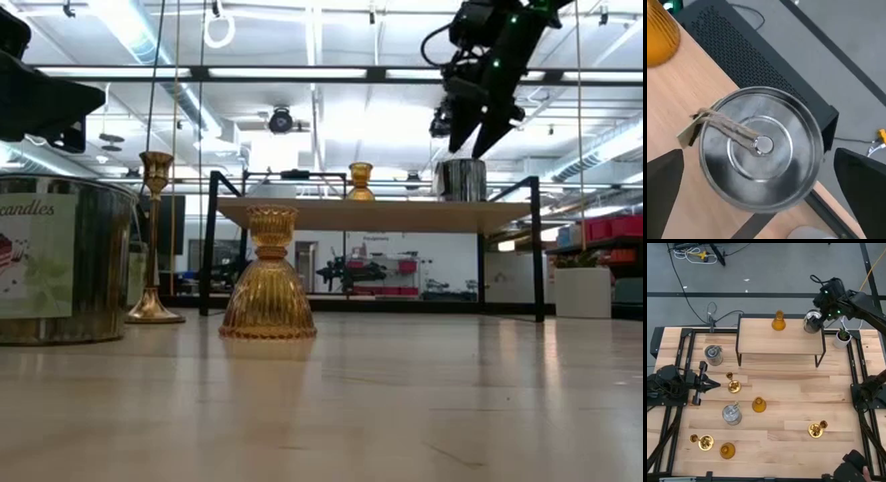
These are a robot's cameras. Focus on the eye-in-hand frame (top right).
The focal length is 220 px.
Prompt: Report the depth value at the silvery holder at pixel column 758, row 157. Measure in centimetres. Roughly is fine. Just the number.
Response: 13

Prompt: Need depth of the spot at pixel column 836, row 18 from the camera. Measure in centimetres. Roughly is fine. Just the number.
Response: 157

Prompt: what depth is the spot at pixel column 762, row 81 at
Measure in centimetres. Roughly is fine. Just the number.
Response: 58

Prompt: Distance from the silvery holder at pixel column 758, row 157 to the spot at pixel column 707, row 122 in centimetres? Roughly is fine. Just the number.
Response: 4

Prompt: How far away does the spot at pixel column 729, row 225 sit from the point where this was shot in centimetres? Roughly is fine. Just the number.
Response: 20

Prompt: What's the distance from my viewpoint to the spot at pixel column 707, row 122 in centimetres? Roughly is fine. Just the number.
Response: 12

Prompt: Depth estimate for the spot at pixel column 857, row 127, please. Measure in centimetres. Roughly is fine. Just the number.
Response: 140

